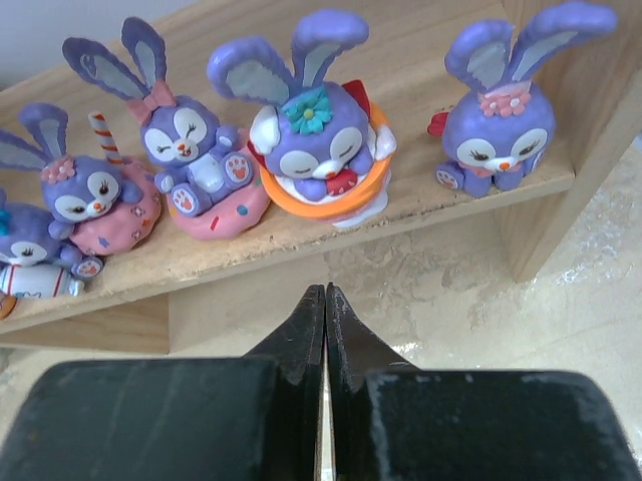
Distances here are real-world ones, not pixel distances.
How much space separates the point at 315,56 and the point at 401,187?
93 millimetres

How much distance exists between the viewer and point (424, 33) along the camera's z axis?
0.666 ft

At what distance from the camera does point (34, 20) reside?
292 millimetres

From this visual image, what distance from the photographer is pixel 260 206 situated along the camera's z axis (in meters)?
0.187

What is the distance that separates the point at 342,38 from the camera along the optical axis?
8.7 cm

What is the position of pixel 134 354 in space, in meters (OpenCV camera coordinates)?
(-0.218, 0.121, 0.440)

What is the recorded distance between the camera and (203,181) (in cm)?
18.6

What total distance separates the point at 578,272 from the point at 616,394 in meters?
0.100

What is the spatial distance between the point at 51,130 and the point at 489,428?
19.5 cm

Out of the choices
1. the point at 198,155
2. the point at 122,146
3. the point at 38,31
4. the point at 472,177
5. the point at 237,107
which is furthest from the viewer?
the point at 38,31

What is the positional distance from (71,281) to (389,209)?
175mm

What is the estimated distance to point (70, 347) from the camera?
1.087ft

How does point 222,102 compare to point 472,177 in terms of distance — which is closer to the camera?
point 472,177

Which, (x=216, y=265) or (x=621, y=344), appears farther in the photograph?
(x=621, y=344)

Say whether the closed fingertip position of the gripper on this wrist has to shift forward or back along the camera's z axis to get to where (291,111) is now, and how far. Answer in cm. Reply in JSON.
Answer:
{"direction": "back", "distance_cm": 3.7}

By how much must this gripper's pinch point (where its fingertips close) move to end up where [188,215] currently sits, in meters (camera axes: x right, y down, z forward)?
(-0.065, -0.032, 0.035)

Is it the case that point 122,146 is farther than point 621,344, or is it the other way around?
point 621,344

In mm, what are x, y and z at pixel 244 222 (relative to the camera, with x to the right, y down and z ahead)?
(-40, -11, 187)

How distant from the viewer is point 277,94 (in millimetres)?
106

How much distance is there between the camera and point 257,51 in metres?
0.087

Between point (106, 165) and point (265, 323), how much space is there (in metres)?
0.262

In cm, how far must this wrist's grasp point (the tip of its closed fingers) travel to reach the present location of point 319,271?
26.7

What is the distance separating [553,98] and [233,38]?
0.190m

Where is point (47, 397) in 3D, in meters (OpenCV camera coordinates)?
(-0.024, 0.013, 0.033)

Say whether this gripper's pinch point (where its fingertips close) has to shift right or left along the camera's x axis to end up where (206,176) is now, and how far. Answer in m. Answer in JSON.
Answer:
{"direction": "left", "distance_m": 0.056}

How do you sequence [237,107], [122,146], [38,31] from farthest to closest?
[38,31]
[122,146]
[237,107]

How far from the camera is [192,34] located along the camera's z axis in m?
0.263
